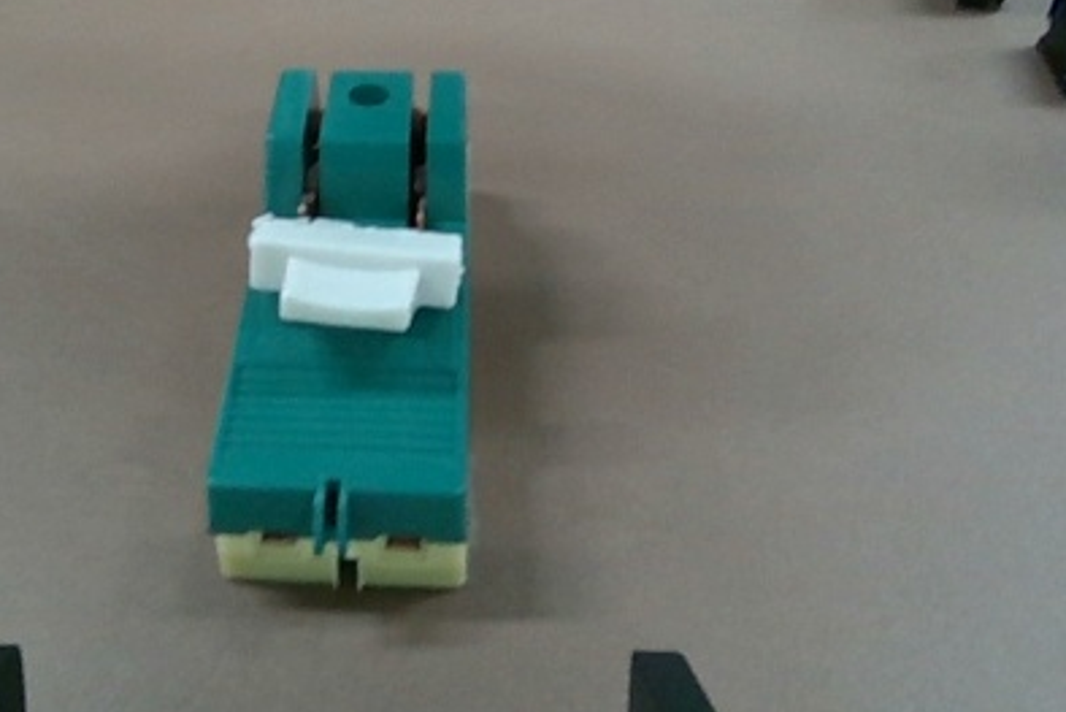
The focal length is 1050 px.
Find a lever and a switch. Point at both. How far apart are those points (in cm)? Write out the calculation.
Lever: pixel (353, 266), depth ≈ 18.8 cm
Switch: pixel (344, 345), depth ≈ 19.3 cm
Difference across the image ≈ 1.4 cm
Depth difference = 19.3 - 18.8 = 0.5 cm
Total distance = sqrt(difference across the image^2 + depth difference^2) = sqrt(1.4^2 + 0.5^2) = 1.5 cm
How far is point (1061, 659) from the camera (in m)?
0.178
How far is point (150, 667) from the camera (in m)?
0.180
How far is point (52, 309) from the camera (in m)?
0.246
